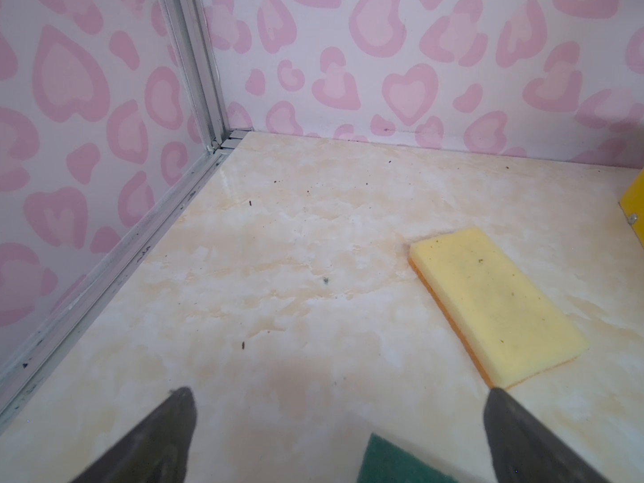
**Give me the side offset to the dark green sponge at (397, 477), measured from the fingertips. Answer in centimetres. Just the number. Positive means right.**
+3.0

**how far do I still have to push forward to be even with the dark green sponge at (397, 477)
Answer in centimetres. Just the number.**
1.9

**Does the pale yellow sponge at (518, 335) appear on the left or right relative to the tool tip?**
right

